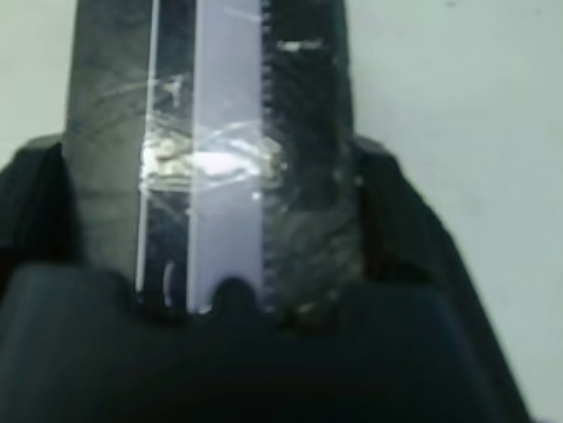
From the lens, the lid at 207,53 is about 98 mm away.
Point 279,5 appears at a camera distance of 102 mm.
The estimated depth of point 347,139 from the camera is 96 mm.
